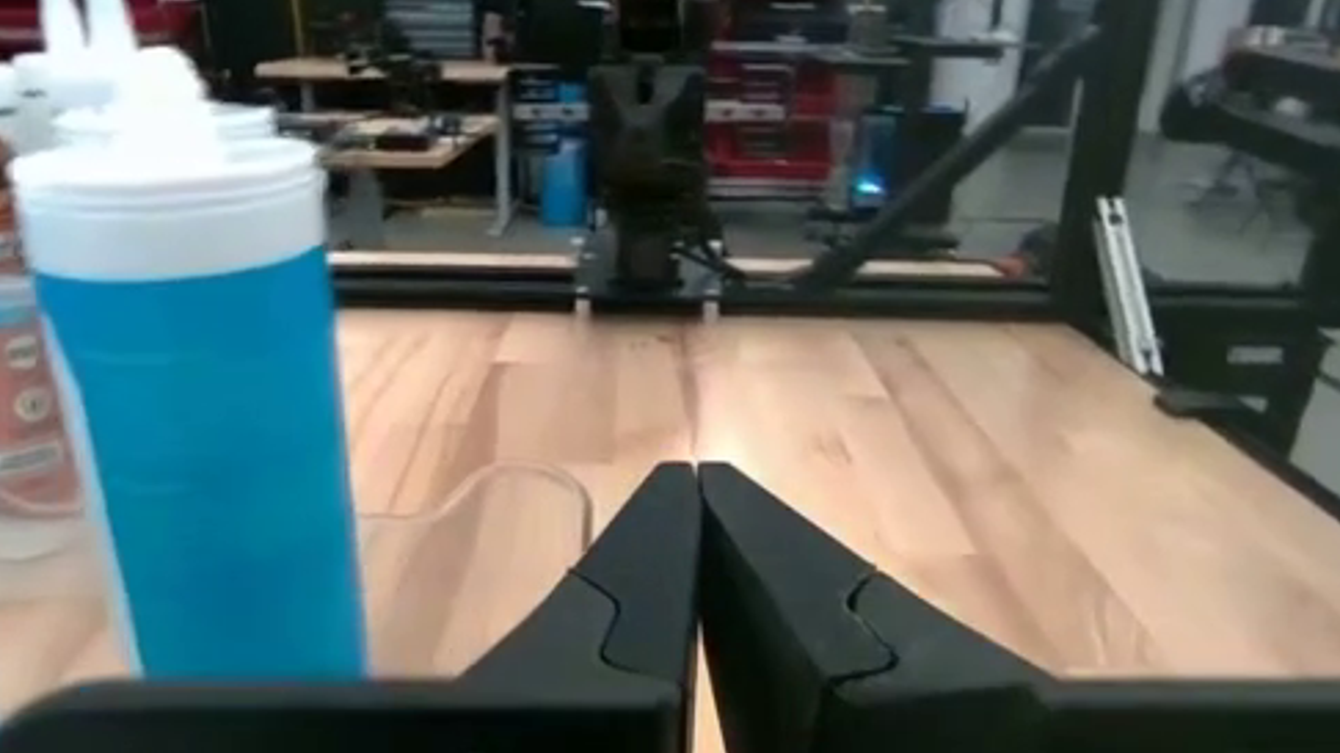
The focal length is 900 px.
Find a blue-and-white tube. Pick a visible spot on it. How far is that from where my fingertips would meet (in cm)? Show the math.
Where the fingertips would meet: at (699, 510), depth ≈ 11.0 cm
Blue-and-white tube: at (172, 230), depth ≈ 14.0 cm
Forward = object depth − fingertip depth = 14.0 − 11.0 = 3.0 cm
Right of the fingertips ≈ -8.0 cm
Down from the fingertips ≈ -3.8 cm
Total distance = √(forward² + right² + down²) = √(3.0² + (-8.0)² + (-3.8)²) = 9.4 cm
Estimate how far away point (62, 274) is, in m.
0.15
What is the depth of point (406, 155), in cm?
201.6
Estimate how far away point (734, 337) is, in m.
0.72
